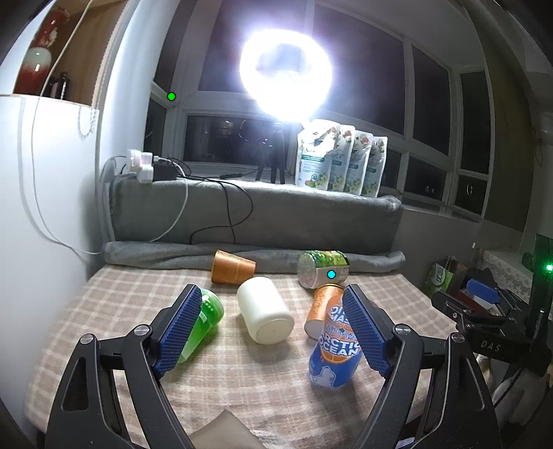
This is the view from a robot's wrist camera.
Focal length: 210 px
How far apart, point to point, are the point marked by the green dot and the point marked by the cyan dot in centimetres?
117.3 centimeters.
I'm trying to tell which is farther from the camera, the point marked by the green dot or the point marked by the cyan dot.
The point marked by the green dot.
